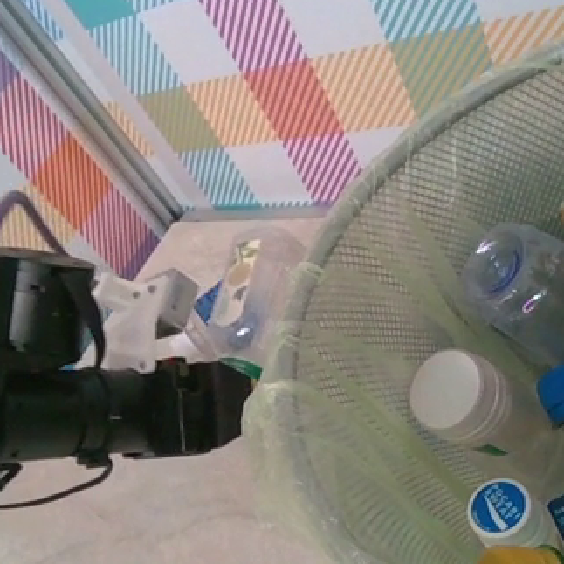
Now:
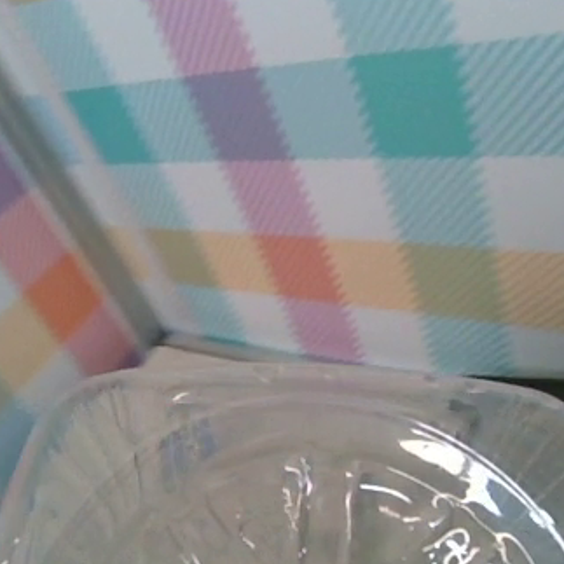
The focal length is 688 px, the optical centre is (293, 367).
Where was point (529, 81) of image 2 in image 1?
out of view
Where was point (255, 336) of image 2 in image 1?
[265, 194]
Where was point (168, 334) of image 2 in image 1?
[182, 214]
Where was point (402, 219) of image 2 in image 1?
[384, 12]
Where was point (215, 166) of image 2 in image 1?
[191, 1]
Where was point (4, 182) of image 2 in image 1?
out of view
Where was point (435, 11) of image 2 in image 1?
out of view
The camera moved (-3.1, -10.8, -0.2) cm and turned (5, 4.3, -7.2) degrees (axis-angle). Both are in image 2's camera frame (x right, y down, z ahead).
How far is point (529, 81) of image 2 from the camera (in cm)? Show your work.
Same point in image 1: out of view, so can't triangulate
Estimated depth ≈ 45.6 cm
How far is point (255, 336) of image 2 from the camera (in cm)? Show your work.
Same point in image 1: (265, 194)
Lens distortion: small
Without the rotation = (265, 194) rotated by (-5, -4.3, 7.2) degrees = (232, 251)
Parallax in y = 251 − 336 = -85 px
Pixels from centre = 251 − 367 = -116 px
Depth = (focal length × move down − pixels from centre × move ahead) ÷ parallax = (688 × (-10.8) − (-116) × (-0.2)) ÷ (-85) = (-7430.4 − 23.2) ÷ (-85) = -7453.6 ÷ (-85) = 87.7 cm
